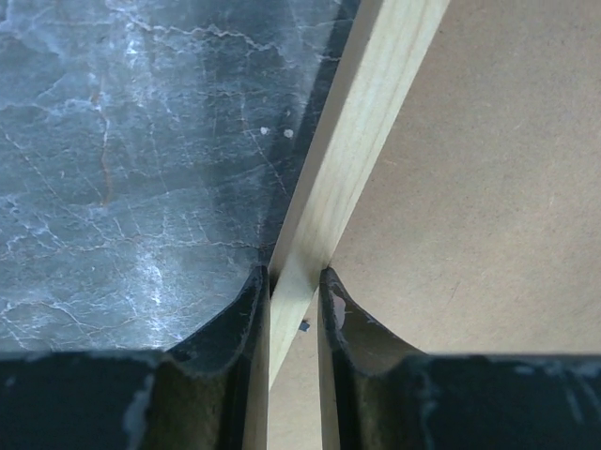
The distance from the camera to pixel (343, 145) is 115 mm.
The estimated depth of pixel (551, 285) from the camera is 176 mm.
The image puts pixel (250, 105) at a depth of 114 mm.
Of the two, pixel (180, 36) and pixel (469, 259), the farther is pixel (469, 259).
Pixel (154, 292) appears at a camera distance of 155 mm.
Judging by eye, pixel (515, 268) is 166 mm from the camera.
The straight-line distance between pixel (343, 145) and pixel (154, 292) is 93 mm.
